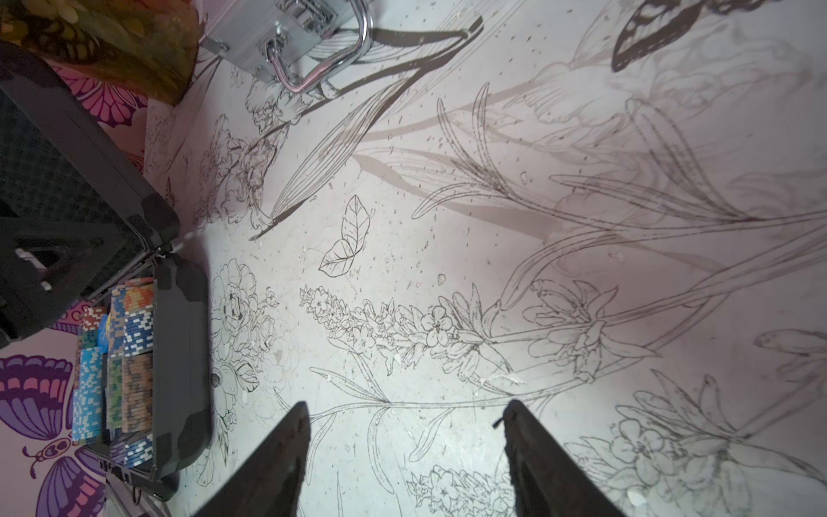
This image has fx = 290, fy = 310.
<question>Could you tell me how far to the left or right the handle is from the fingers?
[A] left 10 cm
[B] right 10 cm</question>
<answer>A</answer>
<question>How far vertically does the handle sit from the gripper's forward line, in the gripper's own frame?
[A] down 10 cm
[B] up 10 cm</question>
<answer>B</answer>
